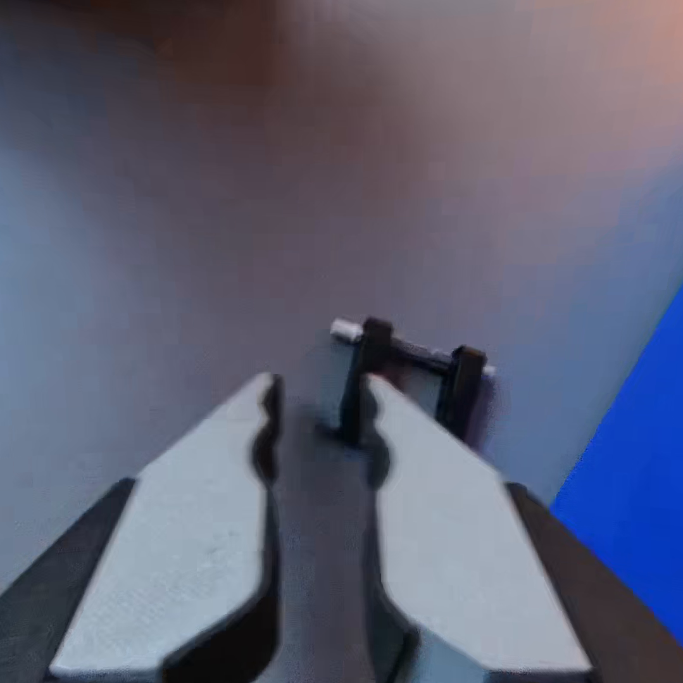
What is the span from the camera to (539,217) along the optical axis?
206 millimetres

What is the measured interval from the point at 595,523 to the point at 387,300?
9.6cm

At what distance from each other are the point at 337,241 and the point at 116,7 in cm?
10.9

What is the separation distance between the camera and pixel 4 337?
0.502ft

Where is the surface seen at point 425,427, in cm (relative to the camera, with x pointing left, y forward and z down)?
(-1.8, 10.9, 2.0)

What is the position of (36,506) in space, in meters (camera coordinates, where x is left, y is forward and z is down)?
(0.090, 0.140, 0.049)

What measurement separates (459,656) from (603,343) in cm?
16.3

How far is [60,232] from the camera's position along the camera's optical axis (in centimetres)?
16.6

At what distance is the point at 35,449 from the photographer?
14.5 centimetres

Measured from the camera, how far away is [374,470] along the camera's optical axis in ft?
0.35

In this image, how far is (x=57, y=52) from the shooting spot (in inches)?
7.26

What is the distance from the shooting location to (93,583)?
67 mm

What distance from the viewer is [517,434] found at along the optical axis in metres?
0.18

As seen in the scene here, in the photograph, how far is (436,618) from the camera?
0.06m

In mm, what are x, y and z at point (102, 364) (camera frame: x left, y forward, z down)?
(75, 157, 9)
